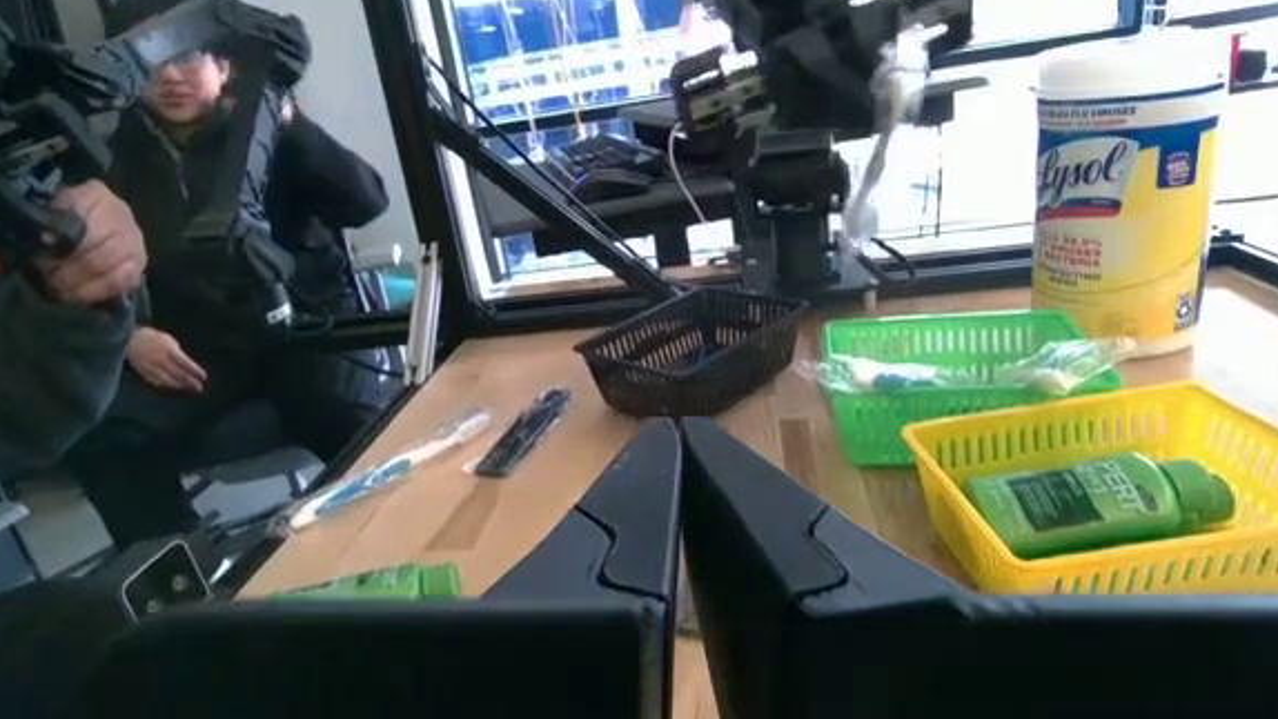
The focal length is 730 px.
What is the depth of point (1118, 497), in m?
0.31
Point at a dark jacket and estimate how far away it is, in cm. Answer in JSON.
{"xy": [323, 183], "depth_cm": 92.7}
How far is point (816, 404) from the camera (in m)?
0.52
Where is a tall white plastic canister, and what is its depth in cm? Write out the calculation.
Position in the image: (1129, 92)
Opposite edges: (1125, 334), (1133, 38)
Size in the image = sqrt((1133 - 1125)^2 + (334 - 38)^2) = 296 px
Physical size: about 19.6 cm
Distance from the camera = focal length * physical size / size in the image = 730 * 19.6 / 296 = 48.3 cm
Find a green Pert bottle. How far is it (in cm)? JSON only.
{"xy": [1116, 499], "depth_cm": 30.7}
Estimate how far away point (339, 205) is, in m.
0.95
